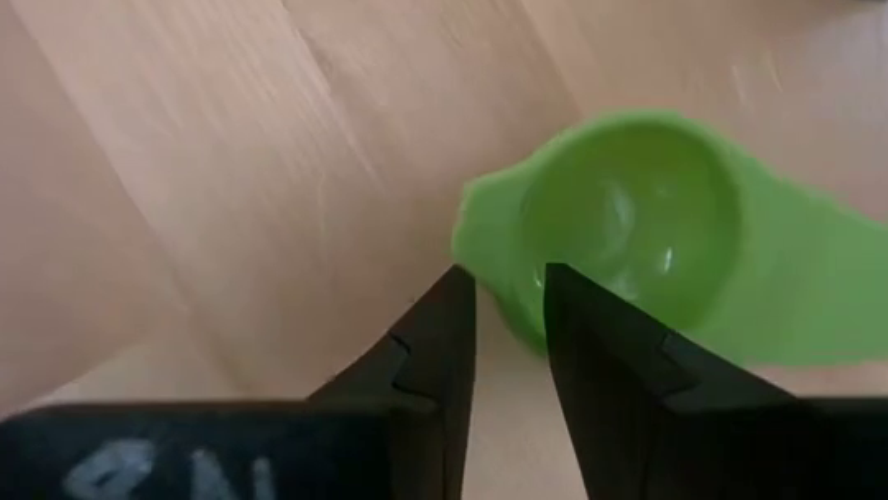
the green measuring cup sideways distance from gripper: right: 5.8 cm
